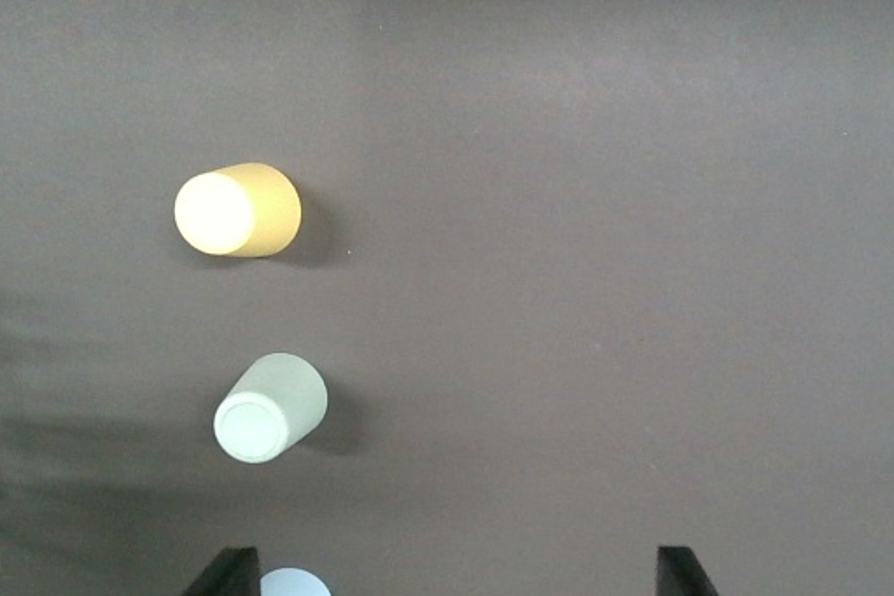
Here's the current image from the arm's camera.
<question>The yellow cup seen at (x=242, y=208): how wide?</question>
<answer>6.9 cm</answer>
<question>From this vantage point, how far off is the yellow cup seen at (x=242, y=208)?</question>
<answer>Around 47.1 cm.</answer>
